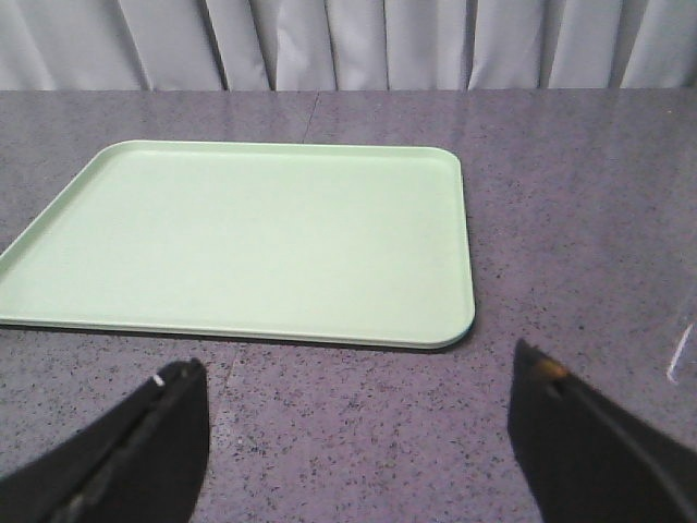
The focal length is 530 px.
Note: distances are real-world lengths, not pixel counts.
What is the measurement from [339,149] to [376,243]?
0.156 metres

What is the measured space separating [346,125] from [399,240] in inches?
9.08

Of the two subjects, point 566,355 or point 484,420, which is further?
point 566,355

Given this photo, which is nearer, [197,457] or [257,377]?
[197,457]

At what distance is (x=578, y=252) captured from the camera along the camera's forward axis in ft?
1.430

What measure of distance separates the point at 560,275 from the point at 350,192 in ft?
0.662

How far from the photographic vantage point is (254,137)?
2.027ft

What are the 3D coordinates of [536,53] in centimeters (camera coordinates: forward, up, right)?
(67.0, 24.1, 23.7)

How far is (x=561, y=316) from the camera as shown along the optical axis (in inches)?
15.04

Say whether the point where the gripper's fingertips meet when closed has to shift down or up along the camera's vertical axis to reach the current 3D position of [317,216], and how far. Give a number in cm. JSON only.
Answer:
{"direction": "up", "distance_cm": 6.1}

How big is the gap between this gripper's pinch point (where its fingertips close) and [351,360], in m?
0.245

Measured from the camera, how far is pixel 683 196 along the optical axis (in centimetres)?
49.1

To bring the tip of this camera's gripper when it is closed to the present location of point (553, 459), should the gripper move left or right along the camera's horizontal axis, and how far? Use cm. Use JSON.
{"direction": "right", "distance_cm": 3.3}

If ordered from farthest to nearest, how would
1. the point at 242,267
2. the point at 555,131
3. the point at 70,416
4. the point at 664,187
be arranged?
the point at 555,131, the point at 664,187, the point at 242,267, the point at 70,416

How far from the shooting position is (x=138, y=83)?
0.740 meters

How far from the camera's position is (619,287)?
1.320ft

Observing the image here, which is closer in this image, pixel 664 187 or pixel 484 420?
pixel 484 420

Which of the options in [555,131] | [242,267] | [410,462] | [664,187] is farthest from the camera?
[555,131]

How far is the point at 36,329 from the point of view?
392 mm

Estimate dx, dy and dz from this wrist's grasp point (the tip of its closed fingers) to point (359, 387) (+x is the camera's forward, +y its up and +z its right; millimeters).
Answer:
(224, -56, 6)

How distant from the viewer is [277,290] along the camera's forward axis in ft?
1.340

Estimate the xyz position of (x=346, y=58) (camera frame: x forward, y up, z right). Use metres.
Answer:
(0.697, 0.247, 0.002)

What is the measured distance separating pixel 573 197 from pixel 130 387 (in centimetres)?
40.3

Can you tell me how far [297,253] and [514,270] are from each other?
17.4cm

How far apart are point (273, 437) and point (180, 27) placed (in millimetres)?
559

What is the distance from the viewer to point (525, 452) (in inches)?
4.23

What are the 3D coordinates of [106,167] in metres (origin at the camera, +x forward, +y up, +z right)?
(0.565, 0.085, -0.250)
